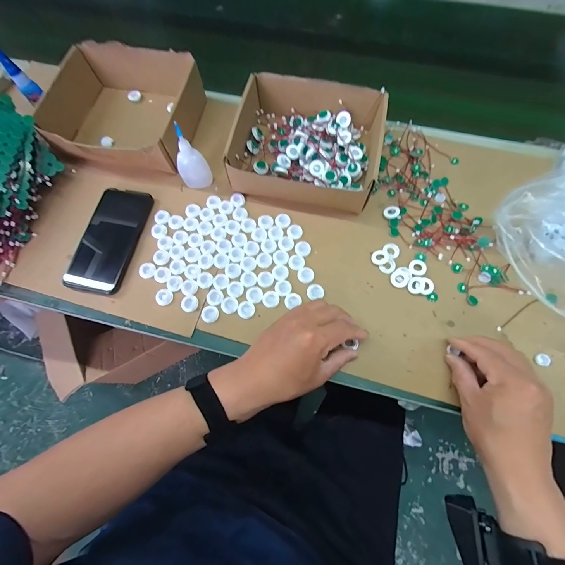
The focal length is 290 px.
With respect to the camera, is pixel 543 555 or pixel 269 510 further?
pixel 269 510

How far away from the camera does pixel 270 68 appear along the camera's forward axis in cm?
57.1

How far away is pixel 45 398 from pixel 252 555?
1.079 meters

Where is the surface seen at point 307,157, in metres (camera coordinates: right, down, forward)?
(0.039, -0.191, 0.441)

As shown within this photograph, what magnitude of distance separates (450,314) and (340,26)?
2.079 ft

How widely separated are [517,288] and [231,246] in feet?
1.304

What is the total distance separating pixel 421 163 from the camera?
1.521 feet

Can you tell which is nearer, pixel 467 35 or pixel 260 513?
pixel 260 513

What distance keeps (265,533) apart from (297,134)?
1.751ft

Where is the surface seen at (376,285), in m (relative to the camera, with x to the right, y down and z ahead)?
(0.129, 0.005, 0.398)

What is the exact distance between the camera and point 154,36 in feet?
3.424

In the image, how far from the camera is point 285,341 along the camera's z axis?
31.5 cm

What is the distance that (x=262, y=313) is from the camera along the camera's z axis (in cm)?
39.0

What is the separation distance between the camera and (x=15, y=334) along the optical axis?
1.112 m

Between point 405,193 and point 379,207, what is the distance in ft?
0.161

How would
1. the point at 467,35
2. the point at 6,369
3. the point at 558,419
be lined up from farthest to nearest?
the point at 6,369
the point at 467,35
the point at 558,419

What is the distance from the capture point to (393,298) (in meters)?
0.391

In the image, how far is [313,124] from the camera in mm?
472

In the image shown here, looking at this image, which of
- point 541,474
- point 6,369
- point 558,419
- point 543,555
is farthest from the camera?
point 6,369

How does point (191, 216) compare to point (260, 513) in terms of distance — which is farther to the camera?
point (191, 216)

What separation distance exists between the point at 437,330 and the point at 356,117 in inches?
13.66

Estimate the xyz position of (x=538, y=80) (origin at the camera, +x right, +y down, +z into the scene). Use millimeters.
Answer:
(561, -443, 632)

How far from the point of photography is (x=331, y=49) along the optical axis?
60.0cm
